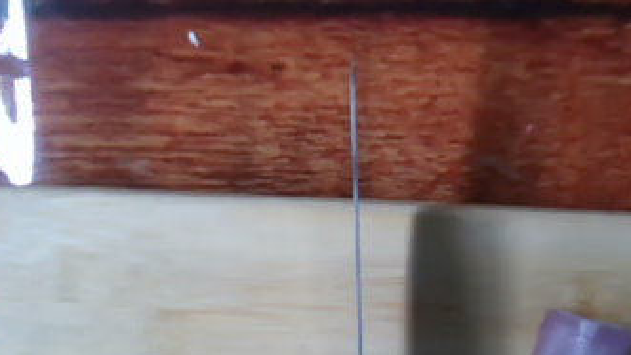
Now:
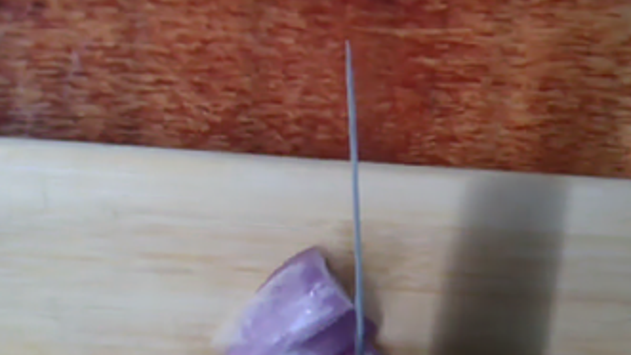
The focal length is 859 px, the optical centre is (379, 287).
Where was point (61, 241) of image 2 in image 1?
[307, 292]
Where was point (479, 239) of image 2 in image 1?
out of view
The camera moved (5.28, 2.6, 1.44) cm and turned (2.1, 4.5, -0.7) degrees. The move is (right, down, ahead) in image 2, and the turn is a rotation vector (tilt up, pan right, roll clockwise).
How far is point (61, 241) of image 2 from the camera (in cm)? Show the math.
Match in image 1: (307, 292)
Lens distortion: small
With the camera's turn undone = (307, 292) rotated by (-2.1, -4.5, 0.7) degrees = (238, 322)
Parallax in x = 238 - 61 = 177 px
Pixels from centre = 238 - 379 = -141 px
Depth = (focal length * move right - pixels from centre * move ahead) / parallax = (859 * 5.28 - (-141) * 1.44) / 177 = (4535.52 - (-203.04)) / 177 = 4738.56 / 177 = 26.8 cm
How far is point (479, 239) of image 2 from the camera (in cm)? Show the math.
Match in image 1: out of view, so can't triangulate
Depth by eye: about 27.1 cm
